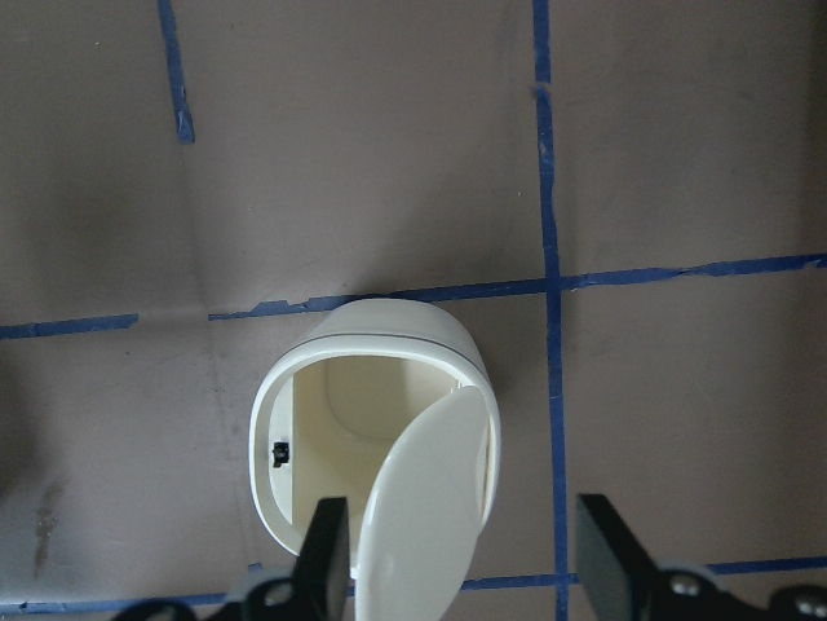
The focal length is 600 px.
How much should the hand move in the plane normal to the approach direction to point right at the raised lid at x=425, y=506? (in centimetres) 0.8 centimeters to the left and 3.7 centimeters down.
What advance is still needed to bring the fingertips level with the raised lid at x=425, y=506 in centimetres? 9.3 centimeters.
